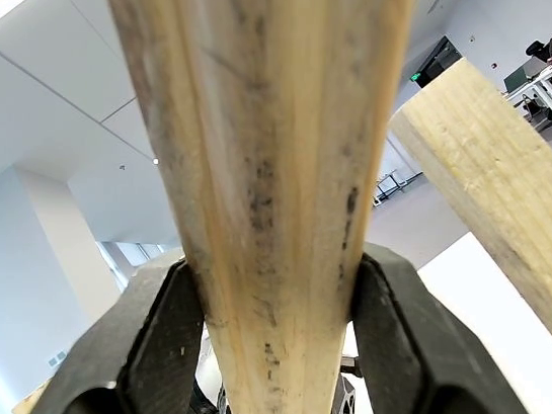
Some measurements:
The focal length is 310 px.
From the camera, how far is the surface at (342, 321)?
8.2 cm

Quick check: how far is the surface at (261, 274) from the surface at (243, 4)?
4.8 cm

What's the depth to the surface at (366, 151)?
5.7 cm

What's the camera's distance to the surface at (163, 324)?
6.2 cm

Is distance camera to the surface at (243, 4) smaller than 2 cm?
nope

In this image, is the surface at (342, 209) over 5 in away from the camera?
nope

